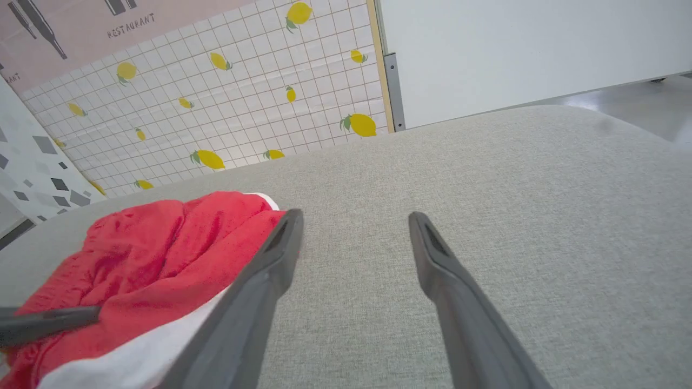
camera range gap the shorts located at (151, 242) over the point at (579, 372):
9.8 cm
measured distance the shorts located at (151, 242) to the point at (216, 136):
82.2 cm
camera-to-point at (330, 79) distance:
83.0 cm
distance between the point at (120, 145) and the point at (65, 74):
27.2 cm
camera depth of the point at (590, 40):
89.1 cm
